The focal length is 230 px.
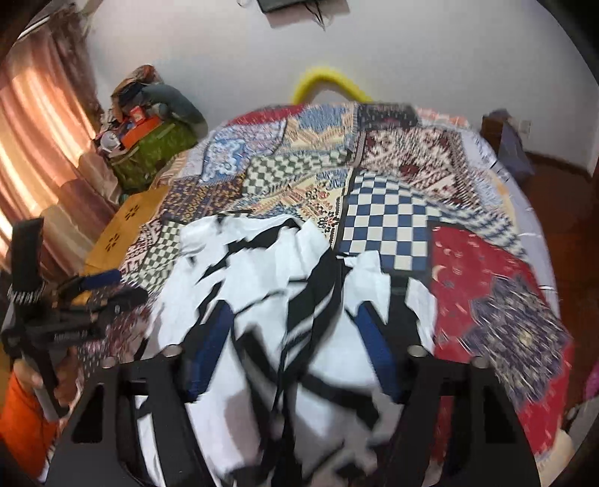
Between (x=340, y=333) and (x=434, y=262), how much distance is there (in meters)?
0.104

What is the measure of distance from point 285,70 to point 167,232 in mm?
1120

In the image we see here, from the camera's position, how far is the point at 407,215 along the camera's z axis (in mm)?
206

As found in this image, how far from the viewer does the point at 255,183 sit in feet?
1.429

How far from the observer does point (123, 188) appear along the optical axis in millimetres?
1456

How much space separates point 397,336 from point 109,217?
1889mm

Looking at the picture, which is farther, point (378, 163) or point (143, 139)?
point (143, 139)

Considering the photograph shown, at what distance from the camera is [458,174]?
0.297 metres

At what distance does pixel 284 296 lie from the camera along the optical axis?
0.487 ft

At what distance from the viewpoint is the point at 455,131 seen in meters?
0.346

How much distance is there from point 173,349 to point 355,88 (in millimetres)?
1360

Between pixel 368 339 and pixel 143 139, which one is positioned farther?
pixel 143 139

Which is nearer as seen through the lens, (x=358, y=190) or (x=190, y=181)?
(x=358, y=190)

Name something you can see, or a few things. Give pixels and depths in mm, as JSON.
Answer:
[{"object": "garment", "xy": [262, 277], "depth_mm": 160}]

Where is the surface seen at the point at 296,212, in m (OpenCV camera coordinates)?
(0.005, -0.046, 0.290)

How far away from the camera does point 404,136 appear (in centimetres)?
38.1

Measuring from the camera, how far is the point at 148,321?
25.4cm

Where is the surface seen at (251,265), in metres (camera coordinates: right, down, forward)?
(-0.031, 0.013, 0.171)
